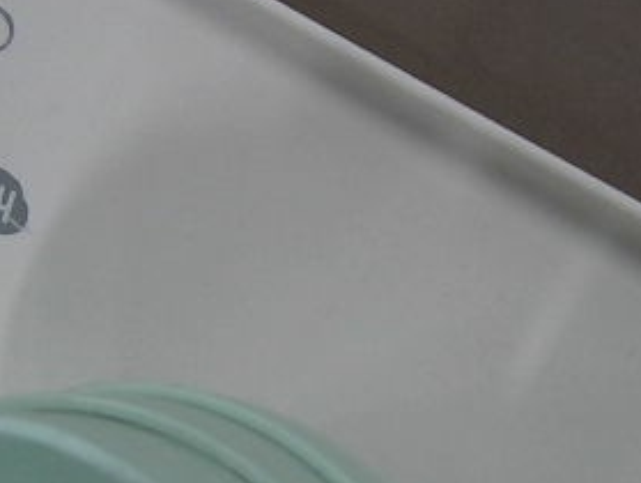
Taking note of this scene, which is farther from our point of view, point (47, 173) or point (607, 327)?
point (47, 173)

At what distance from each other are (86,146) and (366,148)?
0.07 meters

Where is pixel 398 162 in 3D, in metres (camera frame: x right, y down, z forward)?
(0.017, -0.017, 0.238)

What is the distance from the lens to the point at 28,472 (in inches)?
8.50

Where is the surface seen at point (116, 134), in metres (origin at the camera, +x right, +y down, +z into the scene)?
(-0.051, -0.026, 0.265)

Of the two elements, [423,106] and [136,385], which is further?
[136,385]

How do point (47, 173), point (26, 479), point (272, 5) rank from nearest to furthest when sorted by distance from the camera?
1. point (26, 479)
2. point (272, 5)
3. point (47, 173)

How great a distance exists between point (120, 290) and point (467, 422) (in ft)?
0.30

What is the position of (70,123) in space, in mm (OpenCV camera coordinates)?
(-64, -30, 270)

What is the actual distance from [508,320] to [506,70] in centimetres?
5.4

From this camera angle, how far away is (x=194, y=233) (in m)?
0.26

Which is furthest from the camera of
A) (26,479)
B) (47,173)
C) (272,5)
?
(47,173)

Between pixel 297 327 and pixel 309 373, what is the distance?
0.43 inches

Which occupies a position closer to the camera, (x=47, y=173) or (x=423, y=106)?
(x=423, y=106)

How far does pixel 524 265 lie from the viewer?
227 mm

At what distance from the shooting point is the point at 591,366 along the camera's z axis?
0.724 feet

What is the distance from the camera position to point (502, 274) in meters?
0.23

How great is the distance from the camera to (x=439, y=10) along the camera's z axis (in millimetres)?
238

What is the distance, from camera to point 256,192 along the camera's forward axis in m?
0.25

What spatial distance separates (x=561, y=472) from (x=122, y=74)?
14.1 centimetres

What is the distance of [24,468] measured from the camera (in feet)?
0.70

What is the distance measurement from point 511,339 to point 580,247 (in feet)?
0.08

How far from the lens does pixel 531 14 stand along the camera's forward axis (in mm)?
231
